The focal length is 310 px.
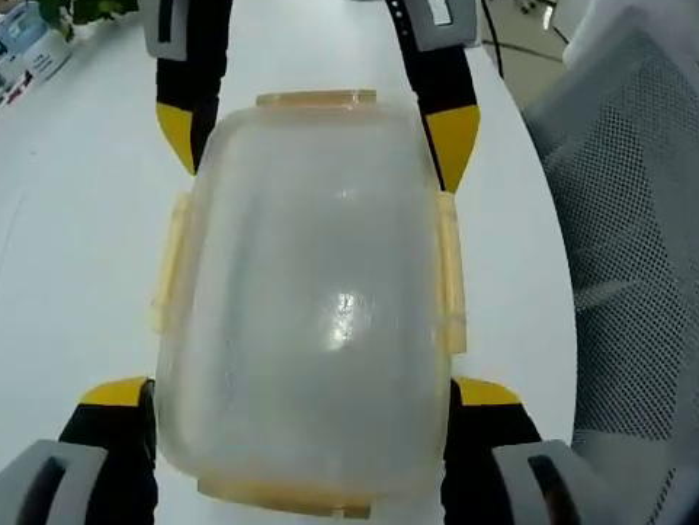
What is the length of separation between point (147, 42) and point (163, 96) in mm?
28

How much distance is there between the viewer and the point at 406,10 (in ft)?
0.242

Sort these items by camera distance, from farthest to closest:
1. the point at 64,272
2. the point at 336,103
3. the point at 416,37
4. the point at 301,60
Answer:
1. the point at 301,60
2. the point at 64,272
3. the point at 336,103
4. the point at 416,37

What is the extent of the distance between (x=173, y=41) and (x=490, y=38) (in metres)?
2.192

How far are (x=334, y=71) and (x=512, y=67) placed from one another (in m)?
1.799

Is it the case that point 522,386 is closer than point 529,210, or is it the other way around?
point 522,386

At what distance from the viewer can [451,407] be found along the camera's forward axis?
9.8 centimetres

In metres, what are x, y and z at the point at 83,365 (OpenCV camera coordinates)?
(-0.196, 0.085, 0.158)

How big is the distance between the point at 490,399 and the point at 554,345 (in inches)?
4.36

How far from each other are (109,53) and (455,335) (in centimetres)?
62.3

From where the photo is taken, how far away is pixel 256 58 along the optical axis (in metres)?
0.260

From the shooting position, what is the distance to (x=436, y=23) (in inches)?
2.98

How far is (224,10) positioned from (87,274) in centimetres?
22.1

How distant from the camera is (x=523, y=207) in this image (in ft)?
0.646

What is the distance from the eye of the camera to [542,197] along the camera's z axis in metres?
0.200

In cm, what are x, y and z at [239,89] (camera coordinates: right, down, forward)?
(-10.0, -16.2, 24.2)

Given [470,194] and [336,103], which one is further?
[470,194]

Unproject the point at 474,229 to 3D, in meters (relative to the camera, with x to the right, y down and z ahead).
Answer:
(0.083, -0.021, 0.191)

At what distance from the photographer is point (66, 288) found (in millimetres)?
178

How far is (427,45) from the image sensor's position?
0.082 meters

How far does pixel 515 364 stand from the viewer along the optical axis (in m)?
0.161

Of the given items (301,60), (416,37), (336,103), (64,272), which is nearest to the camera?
(416,37)

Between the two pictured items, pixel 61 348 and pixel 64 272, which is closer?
pixel 61 348
